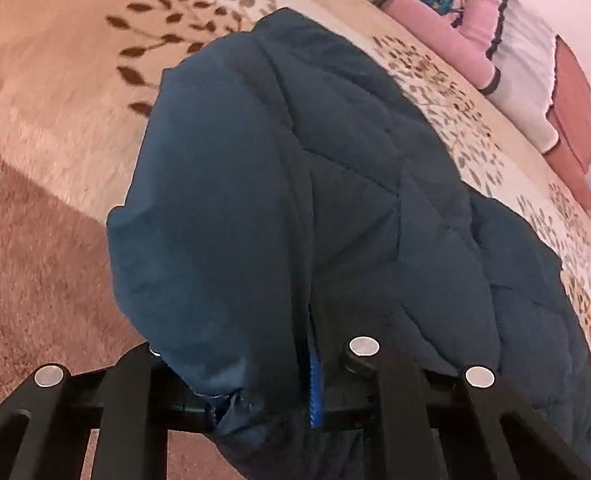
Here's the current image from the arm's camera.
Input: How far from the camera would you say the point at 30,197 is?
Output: Around 17.4 centimetres.
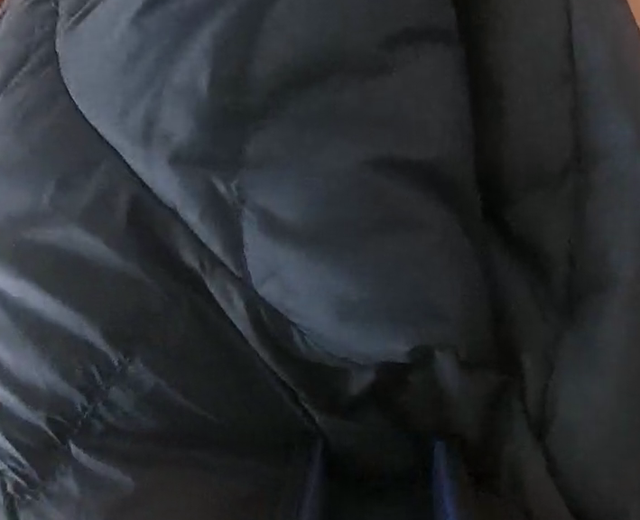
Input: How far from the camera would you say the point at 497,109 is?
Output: Around 12.0 centimetres.
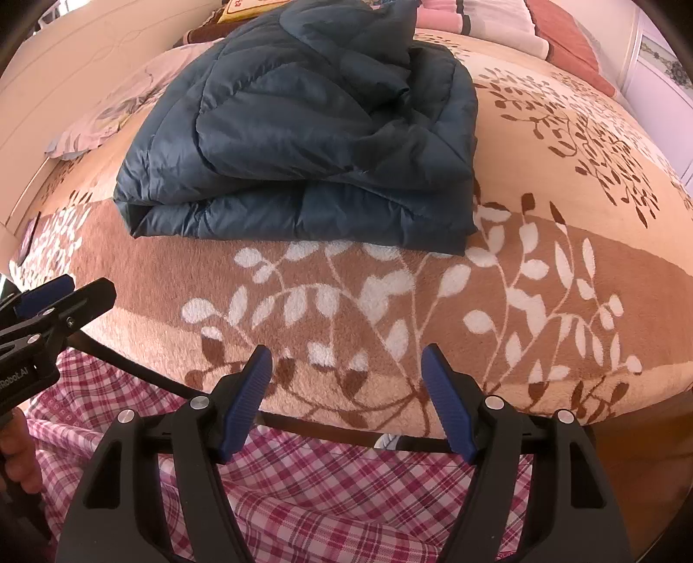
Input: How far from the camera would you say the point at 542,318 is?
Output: Around 15.1 centimetres.
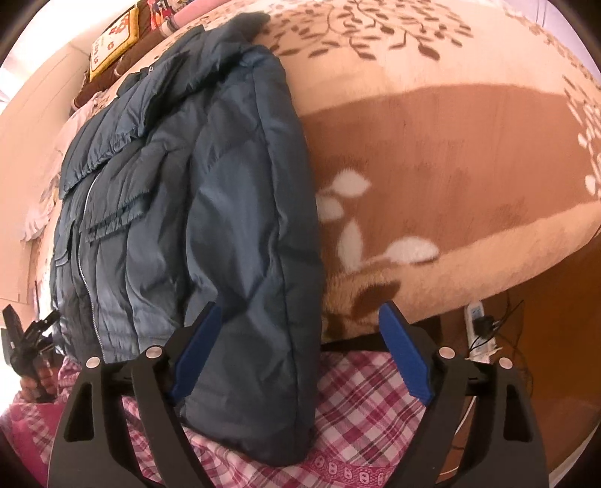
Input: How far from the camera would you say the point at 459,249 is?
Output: Around 11.8 centimetres.
